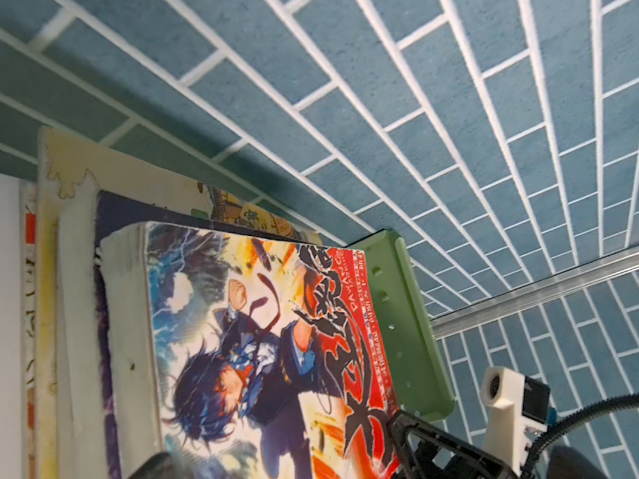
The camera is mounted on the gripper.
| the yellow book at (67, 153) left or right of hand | left |
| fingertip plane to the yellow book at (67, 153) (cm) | 12.0 |
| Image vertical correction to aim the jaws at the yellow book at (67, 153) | up |
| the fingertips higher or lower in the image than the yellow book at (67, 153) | lower |
